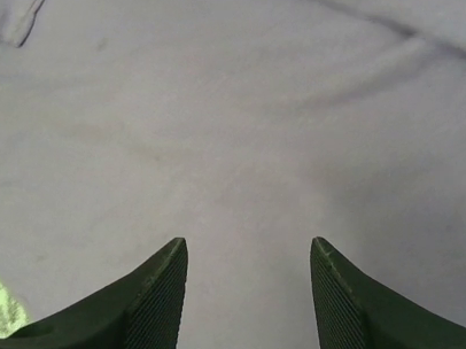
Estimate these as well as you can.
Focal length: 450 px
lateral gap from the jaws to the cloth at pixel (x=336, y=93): 4.8 cm to the right
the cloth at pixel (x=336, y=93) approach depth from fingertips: 12.1 cm
